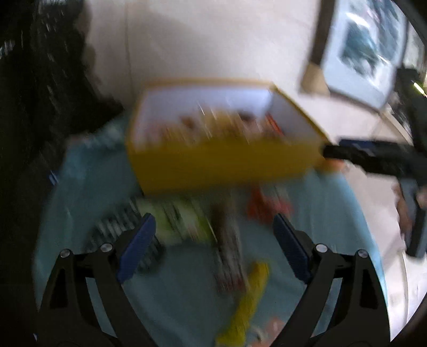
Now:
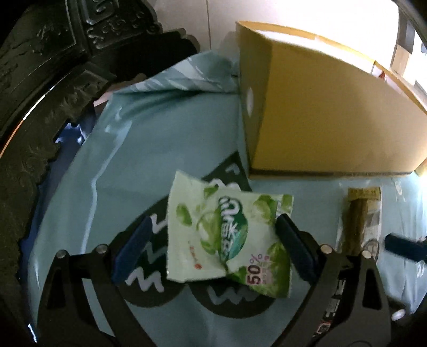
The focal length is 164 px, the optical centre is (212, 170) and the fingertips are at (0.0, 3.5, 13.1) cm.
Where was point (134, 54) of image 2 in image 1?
[80, 117]
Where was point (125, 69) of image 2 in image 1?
[76, 128]
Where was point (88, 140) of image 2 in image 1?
[59, 182]
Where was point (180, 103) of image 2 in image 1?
[112, 155]
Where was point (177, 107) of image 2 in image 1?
[110, 157]
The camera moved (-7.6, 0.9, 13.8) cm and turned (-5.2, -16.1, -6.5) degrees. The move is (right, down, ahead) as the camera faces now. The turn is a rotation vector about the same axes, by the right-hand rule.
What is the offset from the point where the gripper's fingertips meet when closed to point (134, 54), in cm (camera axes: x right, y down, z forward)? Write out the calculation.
In image 1: (80, 117)
Lens distortion: too large to triangulate
Depth by eye ≈ 18.8 cm
Right of the camera ≈ -12.4 cm
Down from the camera ≈ -18.2 cm
From the fingertips = (right, down, depth) - fingertips = (-12.4, -18.2, 18.8) - (0.0, 3.5, 13.1) = (-12.4, -21.7, 5.7) cm
If I closed now, would that point be between the fingertips? no
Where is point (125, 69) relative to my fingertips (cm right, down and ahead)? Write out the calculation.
In image 1: (76, 128)
Lens distortion: too large to triangulate
Depth by eye ≈ 20.5 cm
Right of the camera ≈ -14.4 cm
Down from the camera ≈ -16.7 cm
From the fingertips = (right, down, depth) - fingertips = (-14.4, -16.7, 20.5) - (0.0, 3.5, 13.1) = (-14.4, -20.2, 7.4) cm
If I closed now, would that point be between the fingertips? no
